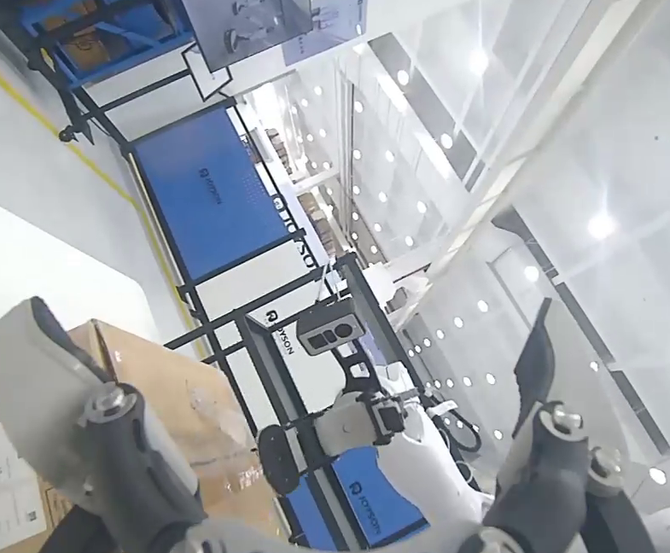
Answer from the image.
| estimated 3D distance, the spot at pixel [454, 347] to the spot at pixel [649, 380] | 252cm. |
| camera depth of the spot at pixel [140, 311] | 83cm. |
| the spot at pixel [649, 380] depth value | 499cm. |
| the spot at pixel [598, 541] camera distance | 7cm. |
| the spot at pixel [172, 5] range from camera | 236cm. |
